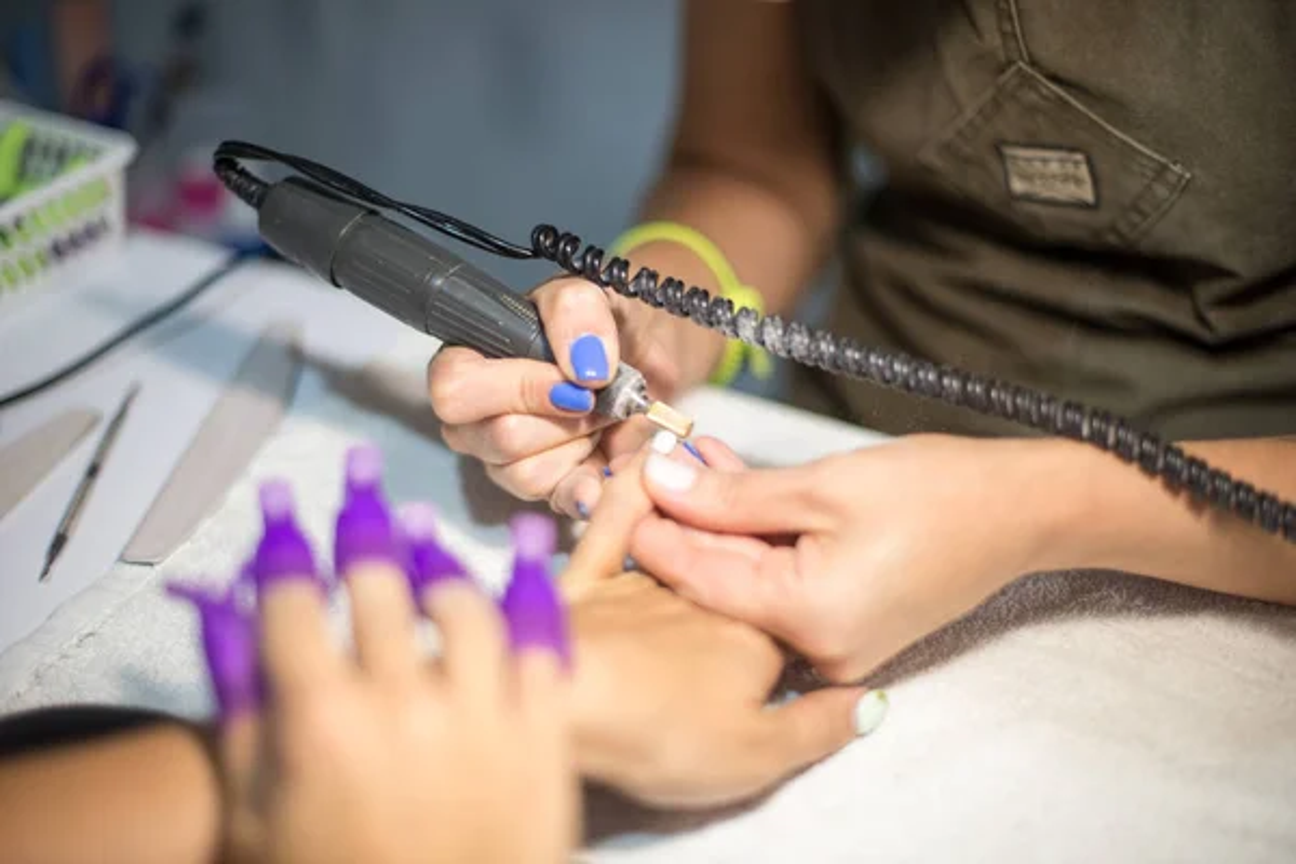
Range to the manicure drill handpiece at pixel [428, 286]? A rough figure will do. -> 55 centimetres
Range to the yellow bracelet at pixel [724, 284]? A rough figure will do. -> 68 centimetres
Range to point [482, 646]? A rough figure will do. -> 45 centimetres
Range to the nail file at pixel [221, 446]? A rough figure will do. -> 63 centimetres
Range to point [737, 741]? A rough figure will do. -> 50 centimetres
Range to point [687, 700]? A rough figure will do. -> 50 centimetres
